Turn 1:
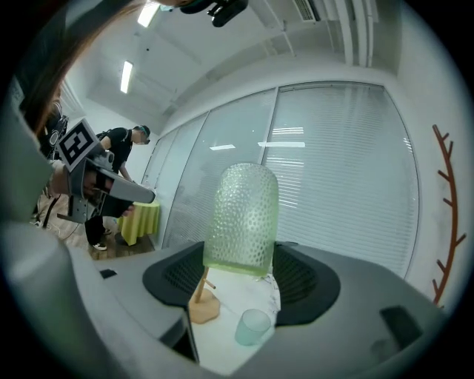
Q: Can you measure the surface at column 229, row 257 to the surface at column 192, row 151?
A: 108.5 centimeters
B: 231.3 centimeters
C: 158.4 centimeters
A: C
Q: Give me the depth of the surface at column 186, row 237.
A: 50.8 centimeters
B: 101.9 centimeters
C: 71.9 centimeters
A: B
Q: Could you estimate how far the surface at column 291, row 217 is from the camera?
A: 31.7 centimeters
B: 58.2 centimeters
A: B
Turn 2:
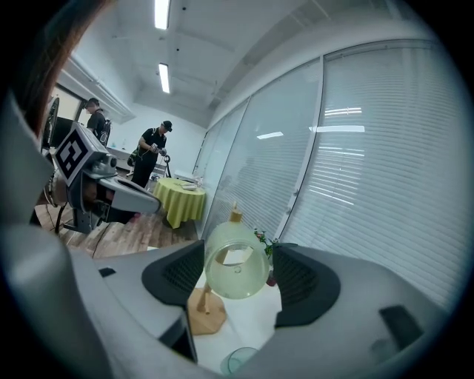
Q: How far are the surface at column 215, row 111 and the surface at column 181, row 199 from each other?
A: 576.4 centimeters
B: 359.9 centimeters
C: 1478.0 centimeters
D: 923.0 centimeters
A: B
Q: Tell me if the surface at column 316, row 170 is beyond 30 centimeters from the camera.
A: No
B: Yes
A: B
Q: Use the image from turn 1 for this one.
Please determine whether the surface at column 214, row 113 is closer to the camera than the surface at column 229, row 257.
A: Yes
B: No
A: B
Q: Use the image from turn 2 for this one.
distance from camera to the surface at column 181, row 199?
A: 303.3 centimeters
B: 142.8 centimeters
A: B
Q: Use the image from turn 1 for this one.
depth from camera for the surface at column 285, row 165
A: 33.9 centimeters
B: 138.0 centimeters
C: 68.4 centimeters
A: C
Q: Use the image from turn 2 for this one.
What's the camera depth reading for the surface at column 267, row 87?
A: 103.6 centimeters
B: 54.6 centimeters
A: A
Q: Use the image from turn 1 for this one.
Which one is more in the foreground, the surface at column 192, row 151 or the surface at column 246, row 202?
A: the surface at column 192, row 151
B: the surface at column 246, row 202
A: B
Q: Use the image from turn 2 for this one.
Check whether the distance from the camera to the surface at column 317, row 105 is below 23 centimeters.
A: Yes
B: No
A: B
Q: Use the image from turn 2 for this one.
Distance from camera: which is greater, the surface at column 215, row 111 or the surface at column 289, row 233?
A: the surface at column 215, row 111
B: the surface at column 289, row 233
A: A
